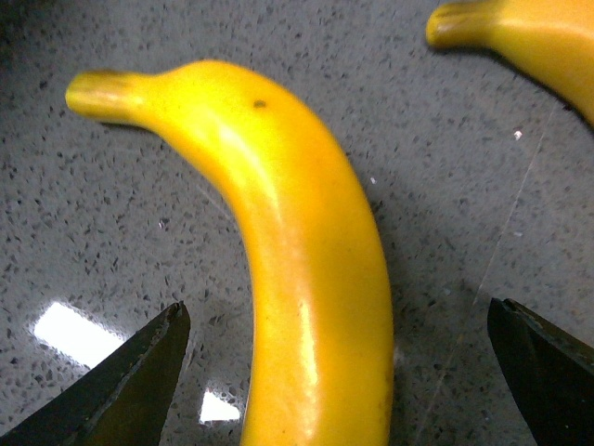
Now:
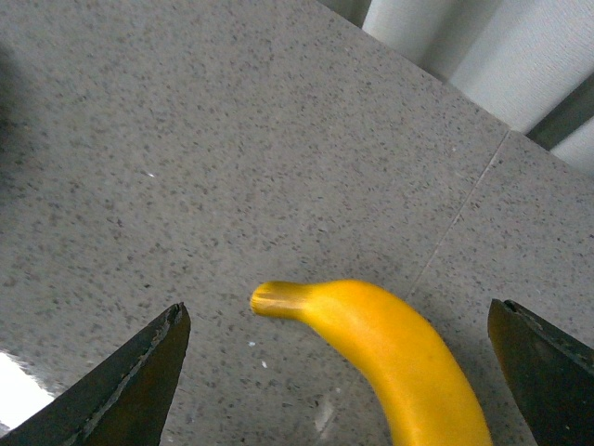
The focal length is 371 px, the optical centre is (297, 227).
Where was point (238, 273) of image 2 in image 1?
[393, 17]
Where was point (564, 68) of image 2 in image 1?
out of view
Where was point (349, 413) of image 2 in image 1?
[557, 140]
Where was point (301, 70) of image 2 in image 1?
out of view
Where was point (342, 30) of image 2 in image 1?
out of view
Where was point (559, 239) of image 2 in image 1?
out of view
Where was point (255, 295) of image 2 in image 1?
[432, 20]
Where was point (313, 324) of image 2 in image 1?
[510, 37]
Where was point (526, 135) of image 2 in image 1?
out of view
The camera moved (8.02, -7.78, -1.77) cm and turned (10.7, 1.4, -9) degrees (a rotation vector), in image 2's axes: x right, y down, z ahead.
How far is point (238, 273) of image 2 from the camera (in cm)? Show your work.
In image 1: (393, 17)
Lens distortion: small
Corrected for the turn = (393, 17) rotated by (-10.7, -1.4, 9) degrees = (400, 116)
Parallax in x = 400 - 238 = 162 px
Pixels from centre = 400 - 297 = 103 px
Depth = (focal length * move right - pixels from centre * move ahead) / parallax = (371 * 8.02 - 103 * (-1.77)) / 162 = (2975.42 - (-182.31)) / 162 = 3157.73 / 162 = 19.5 cm
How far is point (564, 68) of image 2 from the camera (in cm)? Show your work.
In image 1: out of view, so can't triangulate
Depth ≈ 22.7 cm
